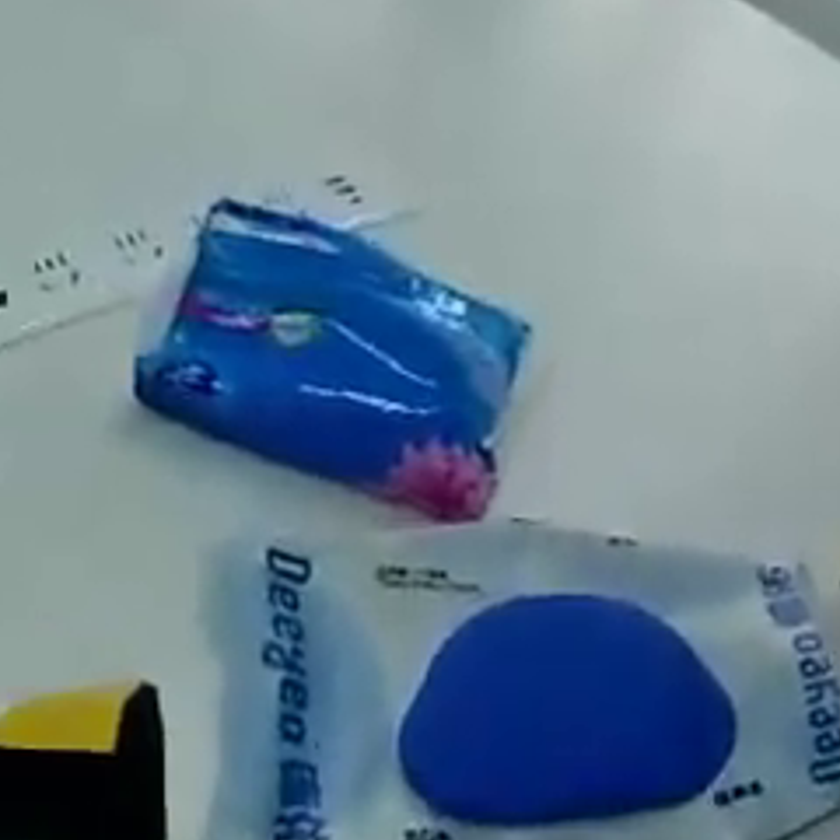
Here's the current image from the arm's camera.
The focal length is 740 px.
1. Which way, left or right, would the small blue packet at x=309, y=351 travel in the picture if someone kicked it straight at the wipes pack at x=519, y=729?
Right.
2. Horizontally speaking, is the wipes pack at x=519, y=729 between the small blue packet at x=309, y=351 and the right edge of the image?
Yes.
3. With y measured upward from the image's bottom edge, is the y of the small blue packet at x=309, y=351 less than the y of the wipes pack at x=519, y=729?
No.
